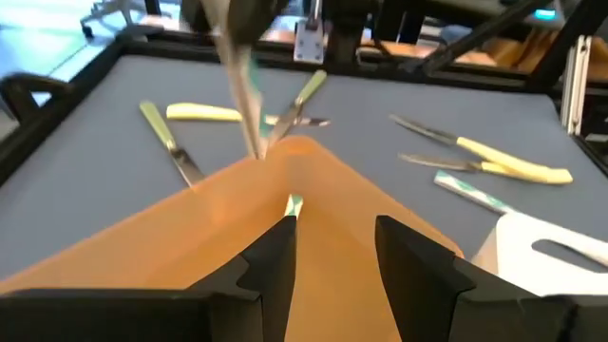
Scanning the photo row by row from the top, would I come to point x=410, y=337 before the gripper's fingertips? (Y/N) N
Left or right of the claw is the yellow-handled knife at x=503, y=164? right
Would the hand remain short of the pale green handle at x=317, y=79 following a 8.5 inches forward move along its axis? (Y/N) Y
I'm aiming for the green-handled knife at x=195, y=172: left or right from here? left
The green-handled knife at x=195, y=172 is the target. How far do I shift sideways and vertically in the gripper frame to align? left: 5.3 inches, then down: 2.3 inches
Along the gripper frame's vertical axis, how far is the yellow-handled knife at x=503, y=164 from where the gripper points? down: 2.6 inches
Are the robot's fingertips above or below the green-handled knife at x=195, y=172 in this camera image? below
